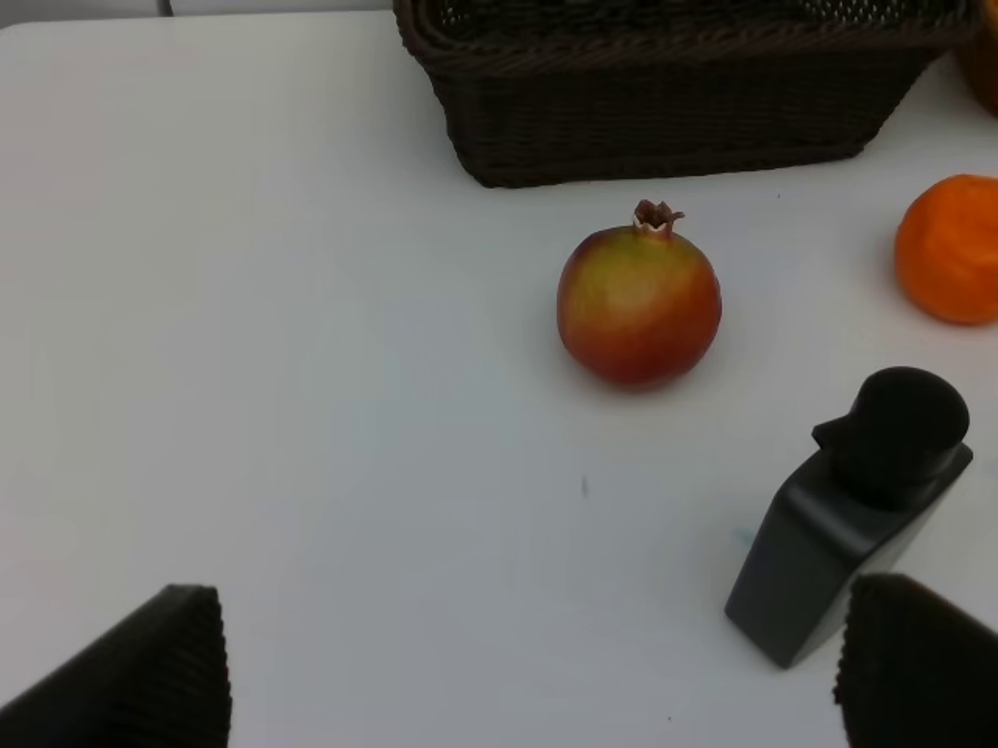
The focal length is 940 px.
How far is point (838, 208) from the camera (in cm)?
53.8
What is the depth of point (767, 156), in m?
0.540
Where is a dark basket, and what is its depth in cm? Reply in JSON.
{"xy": [555, 89], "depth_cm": 46.9}
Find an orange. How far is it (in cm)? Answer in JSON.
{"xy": [947, 234], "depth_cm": 46.3}
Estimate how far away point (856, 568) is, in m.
0.288
